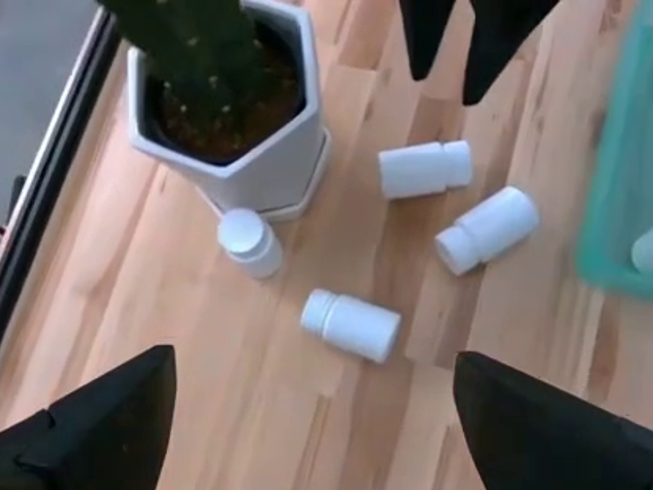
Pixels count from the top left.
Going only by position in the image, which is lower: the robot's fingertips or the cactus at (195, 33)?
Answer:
the robot's fingertips
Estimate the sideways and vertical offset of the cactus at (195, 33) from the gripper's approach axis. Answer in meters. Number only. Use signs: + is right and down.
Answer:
[-0.054, -0.090]
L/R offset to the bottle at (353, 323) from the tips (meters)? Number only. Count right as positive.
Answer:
0.046
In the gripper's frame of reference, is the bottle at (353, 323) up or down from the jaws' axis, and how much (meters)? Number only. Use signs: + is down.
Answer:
0.101
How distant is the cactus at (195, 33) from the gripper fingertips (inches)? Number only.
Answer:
8.9
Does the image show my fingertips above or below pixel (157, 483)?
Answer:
above
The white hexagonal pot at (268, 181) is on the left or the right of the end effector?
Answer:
left
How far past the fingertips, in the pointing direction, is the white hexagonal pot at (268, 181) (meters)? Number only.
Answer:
0.279
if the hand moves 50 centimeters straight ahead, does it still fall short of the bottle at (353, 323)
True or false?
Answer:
false
